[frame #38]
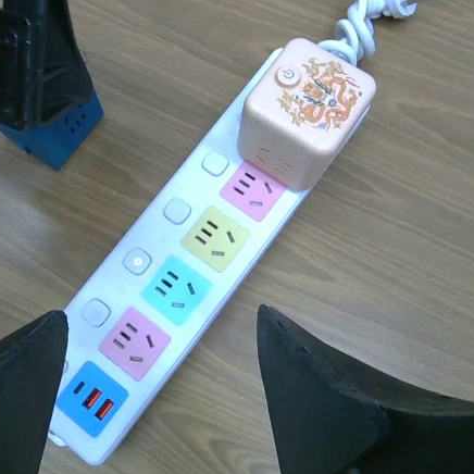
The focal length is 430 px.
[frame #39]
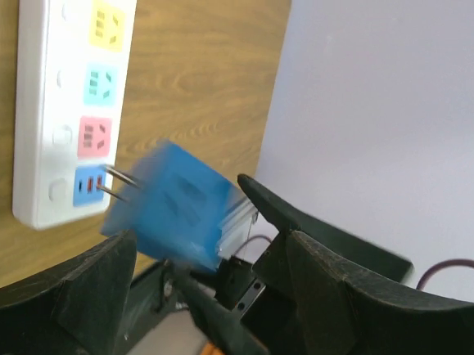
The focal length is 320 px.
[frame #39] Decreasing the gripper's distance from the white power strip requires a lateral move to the left.
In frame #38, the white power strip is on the left.
